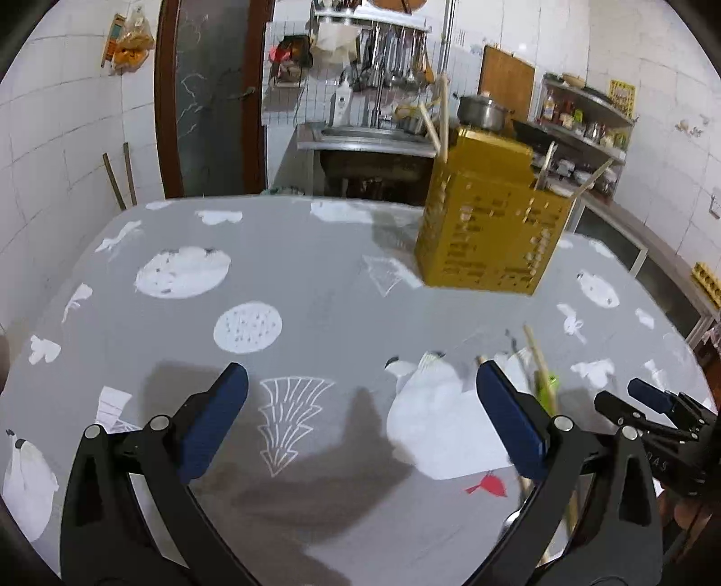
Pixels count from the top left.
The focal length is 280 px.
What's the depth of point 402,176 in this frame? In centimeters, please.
106.1

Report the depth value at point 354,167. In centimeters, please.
99.8

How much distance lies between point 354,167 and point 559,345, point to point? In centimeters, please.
95.0

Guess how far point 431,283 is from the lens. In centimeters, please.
29.4

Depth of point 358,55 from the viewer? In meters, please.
1.014

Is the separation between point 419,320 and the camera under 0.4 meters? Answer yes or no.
Yes.

